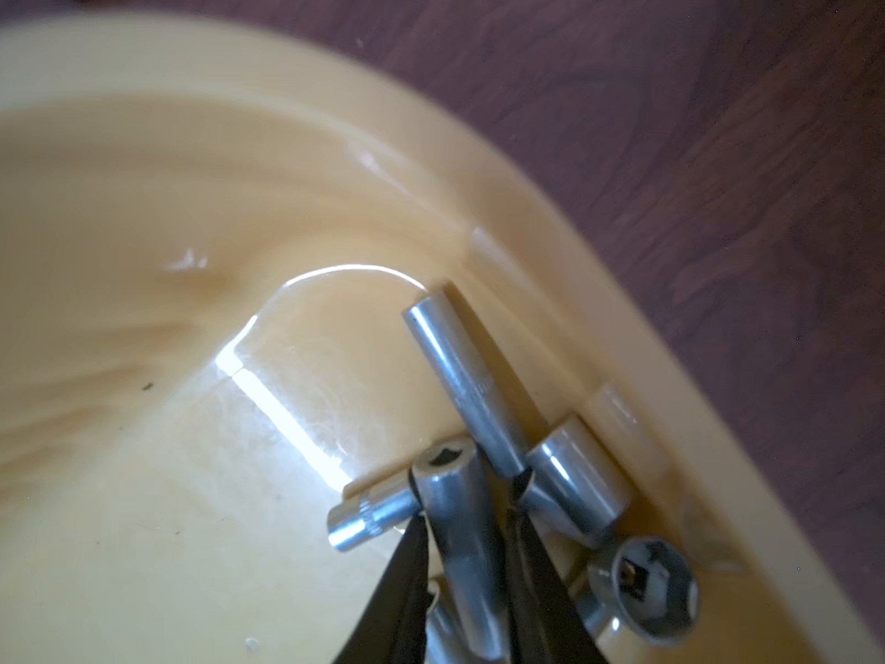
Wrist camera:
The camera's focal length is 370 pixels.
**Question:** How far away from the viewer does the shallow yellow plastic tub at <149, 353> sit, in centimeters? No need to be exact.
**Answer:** Its depth is about 9 cm.

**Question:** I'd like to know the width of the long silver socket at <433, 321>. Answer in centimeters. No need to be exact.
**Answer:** Looks like 1 cm.

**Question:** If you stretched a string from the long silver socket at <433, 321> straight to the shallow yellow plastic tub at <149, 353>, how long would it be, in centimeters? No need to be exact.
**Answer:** They're about 7 cm apart.

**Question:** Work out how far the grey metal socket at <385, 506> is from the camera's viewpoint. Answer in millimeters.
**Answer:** Somewhere near 95 mm.

